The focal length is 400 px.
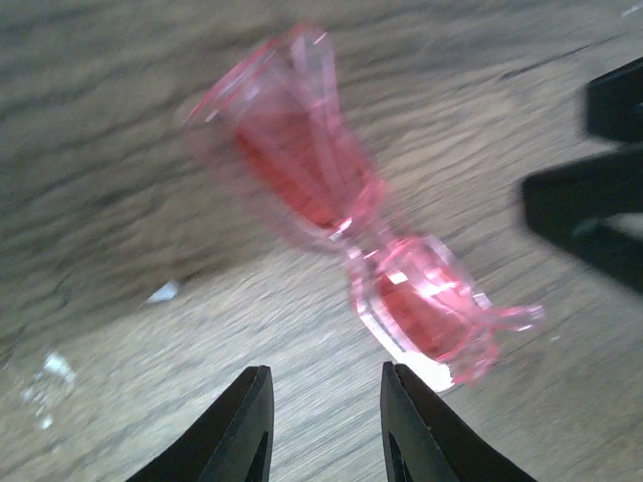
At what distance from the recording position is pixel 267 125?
12.9 centimetres

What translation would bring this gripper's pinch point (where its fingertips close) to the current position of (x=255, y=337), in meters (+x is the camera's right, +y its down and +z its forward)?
(-0.025, -0.002, 0.044)

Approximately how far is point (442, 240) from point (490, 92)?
6.4 centimetres

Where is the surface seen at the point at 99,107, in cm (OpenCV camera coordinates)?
(-6.4, -3.9, 11.1)

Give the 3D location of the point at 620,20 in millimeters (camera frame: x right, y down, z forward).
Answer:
(136, -104, 180)

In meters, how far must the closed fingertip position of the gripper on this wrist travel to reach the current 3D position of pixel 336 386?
0.063

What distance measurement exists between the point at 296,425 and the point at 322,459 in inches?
0.81

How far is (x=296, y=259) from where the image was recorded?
5.52 inches

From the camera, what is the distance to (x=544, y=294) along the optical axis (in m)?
0.190

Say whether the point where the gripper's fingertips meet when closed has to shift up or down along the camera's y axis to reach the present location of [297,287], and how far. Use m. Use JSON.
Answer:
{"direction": "up", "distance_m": 0.019}

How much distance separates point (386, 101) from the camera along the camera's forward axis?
0.144 metres

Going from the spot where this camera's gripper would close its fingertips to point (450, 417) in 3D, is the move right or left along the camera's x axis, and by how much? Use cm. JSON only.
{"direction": "right", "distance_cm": 2.0}

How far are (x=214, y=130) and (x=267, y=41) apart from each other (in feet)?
0.109

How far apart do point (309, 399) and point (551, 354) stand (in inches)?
5.13

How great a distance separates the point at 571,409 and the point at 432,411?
0.640ft

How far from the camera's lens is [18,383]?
0.114 metres

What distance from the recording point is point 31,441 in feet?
0.386

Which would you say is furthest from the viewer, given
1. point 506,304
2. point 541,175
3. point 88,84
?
point 506,304

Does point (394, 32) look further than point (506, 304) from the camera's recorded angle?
No

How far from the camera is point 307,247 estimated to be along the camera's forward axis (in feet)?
0.464

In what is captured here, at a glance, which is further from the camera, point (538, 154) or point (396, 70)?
point (538, 154)

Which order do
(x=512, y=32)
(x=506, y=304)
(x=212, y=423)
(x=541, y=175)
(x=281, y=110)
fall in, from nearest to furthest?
(x=212, y=423), (x=541, y=175), (x=281, y=110), (x=512, y=32), (x=506, y=304)

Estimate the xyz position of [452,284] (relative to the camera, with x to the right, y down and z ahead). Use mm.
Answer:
(54, 17, 168)

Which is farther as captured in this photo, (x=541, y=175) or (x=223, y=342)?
(x=223, y=342)

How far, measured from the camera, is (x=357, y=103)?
0.140 meters

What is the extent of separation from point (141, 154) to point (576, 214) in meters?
0.116

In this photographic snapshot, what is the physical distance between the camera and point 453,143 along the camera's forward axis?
0.157 metres
